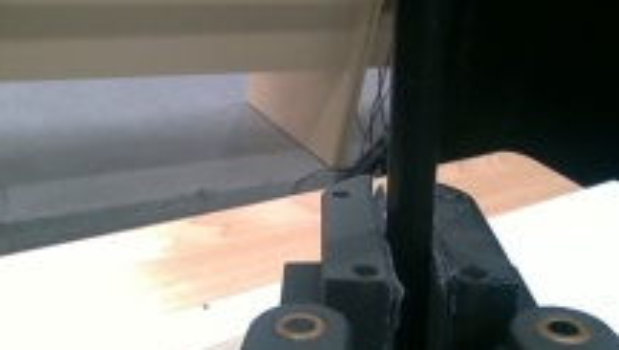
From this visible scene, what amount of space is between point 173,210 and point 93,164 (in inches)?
13.12

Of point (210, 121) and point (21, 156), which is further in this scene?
point (210, 121)

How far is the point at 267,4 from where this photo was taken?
167.3 centimetres

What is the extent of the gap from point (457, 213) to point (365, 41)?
182.2 centimetres

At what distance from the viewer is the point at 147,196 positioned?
175.4cm

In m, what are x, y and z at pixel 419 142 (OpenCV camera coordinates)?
(0.015, -0.004, 0.086)

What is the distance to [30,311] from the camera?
306 millimetres

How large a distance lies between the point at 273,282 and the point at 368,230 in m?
0.272

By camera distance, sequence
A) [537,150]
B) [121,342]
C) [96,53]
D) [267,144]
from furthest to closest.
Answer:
1. [267,144]
2. [96,53]
3. [537,150]
4. [121,342]

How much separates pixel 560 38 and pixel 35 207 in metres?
1.318

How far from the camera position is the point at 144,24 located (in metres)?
1.512

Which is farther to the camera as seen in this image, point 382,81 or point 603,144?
point 382,81

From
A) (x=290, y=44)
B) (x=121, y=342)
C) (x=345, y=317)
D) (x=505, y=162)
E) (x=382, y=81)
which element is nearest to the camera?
(x=345, y=317)

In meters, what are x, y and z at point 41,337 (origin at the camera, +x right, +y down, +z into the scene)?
(-0.126, 0.076, 0.291)

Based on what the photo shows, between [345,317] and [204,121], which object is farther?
[204,121]

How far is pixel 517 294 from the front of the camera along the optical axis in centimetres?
7.9

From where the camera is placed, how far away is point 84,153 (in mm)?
1916

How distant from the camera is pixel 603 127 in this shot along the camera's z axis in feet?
3.983

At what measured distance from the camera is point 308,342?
0.229 feet

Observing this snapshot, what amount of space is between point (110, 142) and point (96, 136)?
0.060 metres

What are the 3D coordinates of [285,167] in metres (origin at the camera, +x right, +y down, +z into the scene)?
(-0.077, -0.020, 2.025)

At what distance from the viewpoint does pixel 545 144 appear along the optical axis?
1.323 m

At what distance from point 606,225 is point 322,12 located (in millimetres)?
1429
